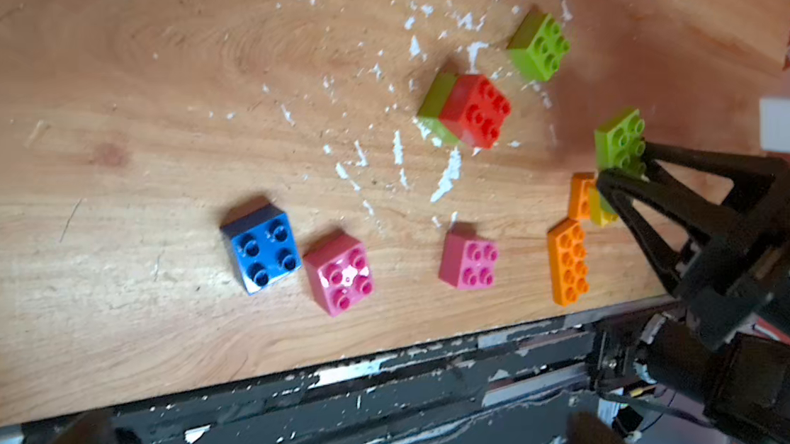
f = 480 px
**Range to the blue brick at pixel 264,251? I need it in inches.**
Roughly 9.5 in.

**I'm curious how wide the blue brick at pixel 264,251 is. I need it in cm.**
Roughly 3.2 cm.

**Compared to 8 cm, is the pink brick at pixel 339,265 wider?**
No.

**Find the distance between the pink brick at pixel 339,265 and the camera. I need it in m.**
Roughly 0.268 m.

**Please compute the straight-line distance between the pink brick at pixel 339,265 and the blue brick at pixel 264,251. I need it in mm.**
Roughly 47 mm.

